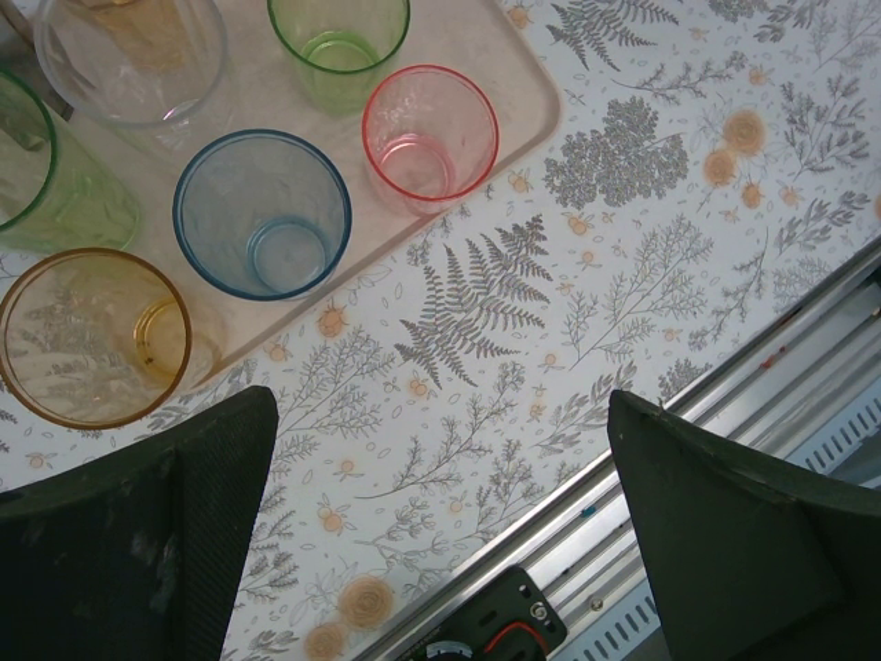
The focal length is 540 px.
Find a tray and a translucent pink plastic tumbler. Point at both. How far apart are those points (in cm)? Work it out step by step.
Tray: at (465, 35), depth ≈ 42.2 cm
Translucent pink plastic tumbler: at (430, 127), depth ≈ 40.5 cm
Gap in the image plane ≈ 8.5 cm
Depth gap = 42.2 - 40.5 = 1.7 cm
Total distance = √(gap in the image plane² + depth gap²) = √(8.5² + 1.7²) = 8.7 cm
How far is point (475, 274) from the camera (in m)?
0.422
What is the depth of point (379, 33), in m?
0.403
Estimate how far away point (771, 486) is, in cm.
7.9
